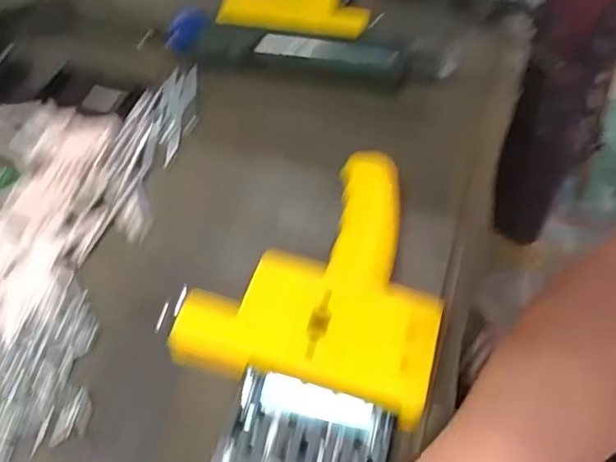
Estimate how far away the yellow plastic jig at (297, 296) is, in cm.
32.9
